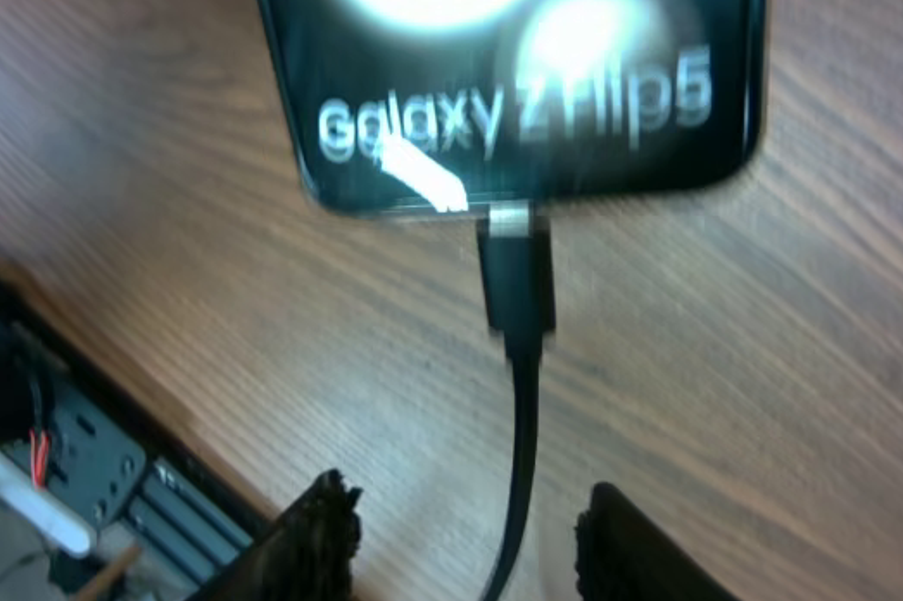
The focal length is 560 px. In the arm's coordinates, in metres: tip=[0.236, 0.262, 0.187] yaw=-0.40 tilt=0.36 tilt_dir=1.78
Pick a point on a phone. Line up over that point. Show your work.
Phone: pixel (473, 101)
Going straight down, the gripper lands at: (562, 322)
Gap right in the image ≈ 0.001 m
Gap up in the image ≈ 0.064 m
Image right, in the arm's axes = (cos(yaw), sin(yaw)) = (cos(-0.40), sin(-0.40)) = (0.921, -0.389)
Image up, in the arm's axes = (-sin(yaw), cos(yaw)) = (0.389, 0.921)
Move = gap right · image right + gap up · image up = 0.001 · (0.921, -0.389) + 0.064 · (0.389, 0.921) = (0.026, 0.059) m
New position = tip + move = (0.236, 0.262) + (0.026, 0.059) = (0.262, 0.321) m
Distance to move = √(0.026² + 0.059²) = 0.064 m
Lined up before moving (within 0.02 m)? 0.064 ≥ 0.02, so no
